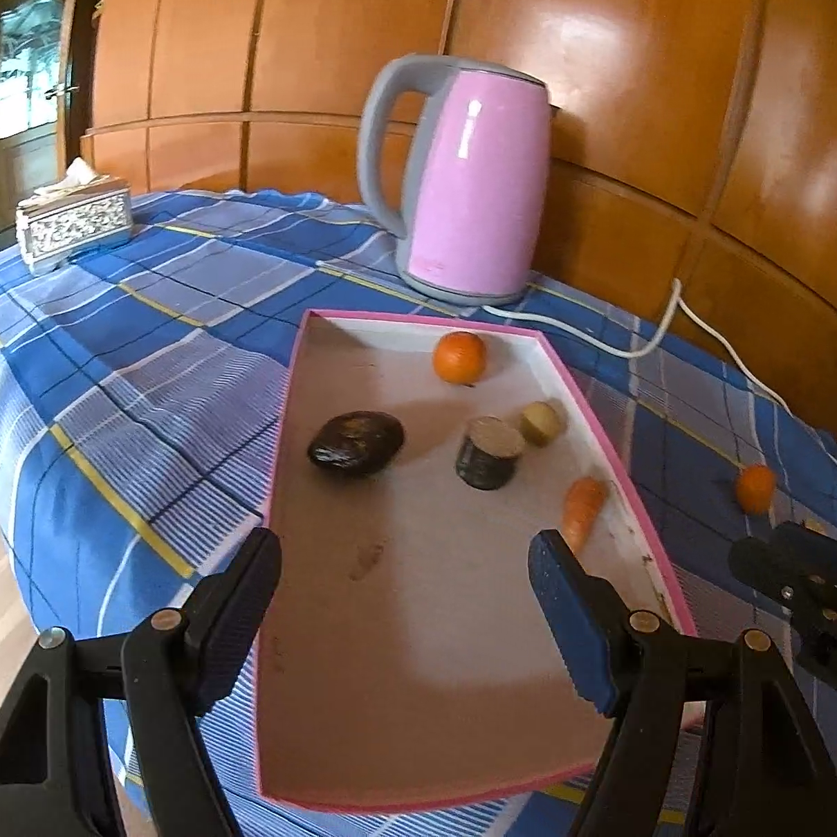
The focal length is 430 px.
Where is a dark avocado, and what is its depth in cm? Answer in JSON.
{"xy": [356, 443], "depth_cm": 20.9}
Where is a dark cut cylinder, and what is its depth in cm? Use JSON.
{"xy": [489, 454], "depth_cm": 21.7}
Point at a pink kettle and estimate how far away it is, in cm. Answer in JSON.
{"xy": [468, 180], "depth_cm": 33.5}
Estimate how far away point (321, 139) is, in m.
0.584
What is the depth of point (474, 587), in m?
0.187
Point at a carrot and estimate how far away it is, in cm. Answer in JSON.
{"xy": [582, 506], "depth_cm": 21.1}
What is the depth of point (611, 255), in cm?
47.9
